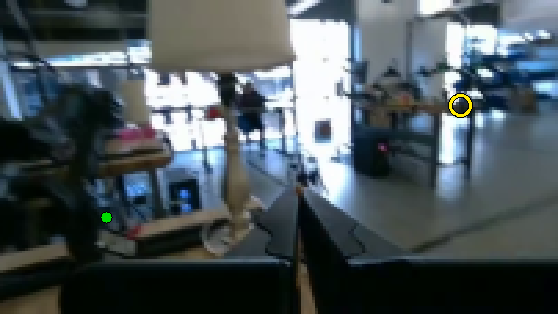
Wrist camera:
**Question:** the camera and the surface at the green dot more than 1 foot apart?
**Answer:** yes

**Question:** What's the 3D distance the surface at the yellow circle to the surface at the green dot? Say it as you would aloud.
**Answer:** twelve feet

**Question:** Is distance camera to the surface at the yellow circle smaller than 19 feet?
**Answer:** yes

